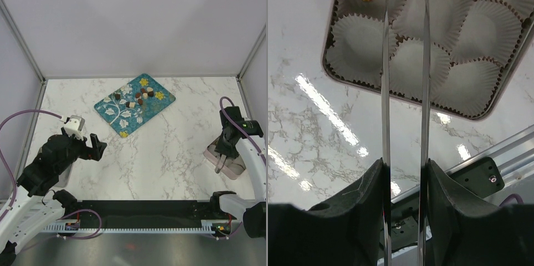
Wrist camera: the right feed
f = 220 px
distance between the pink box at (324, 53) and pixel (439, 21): 0.123 metres
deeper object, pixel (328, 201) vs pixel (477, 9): Pixel (477, 9)
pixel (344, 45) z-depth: 0.230 metres
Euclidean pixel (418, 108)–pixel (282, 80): 0.163 metres
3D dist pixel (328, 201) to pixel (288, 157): 0.251 metres
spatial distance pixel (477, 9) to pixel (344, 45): 0.139 metres
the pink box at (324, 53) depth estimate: 0.194 metres
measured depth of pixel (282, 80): 0.250 metres
